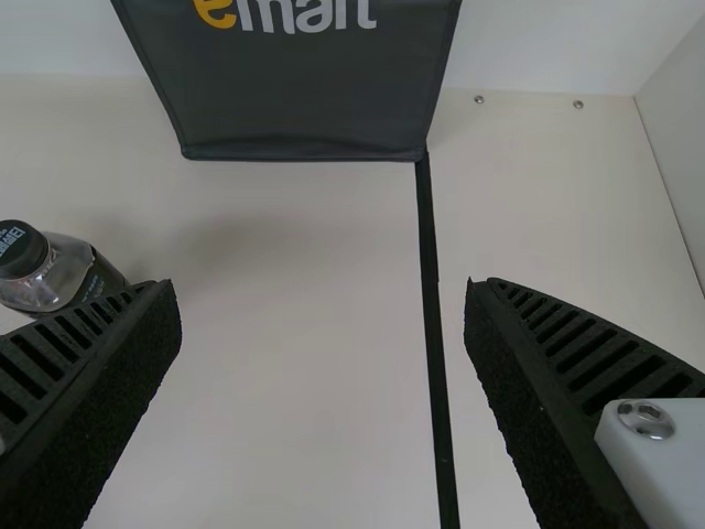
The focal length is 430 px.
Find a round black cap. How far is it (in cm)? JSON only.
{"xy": [23, 245], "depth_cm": 29.3}
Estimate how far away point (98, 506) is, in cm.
36.9
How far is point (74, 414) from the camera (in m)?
0.07
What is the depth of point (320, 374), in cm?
42.6
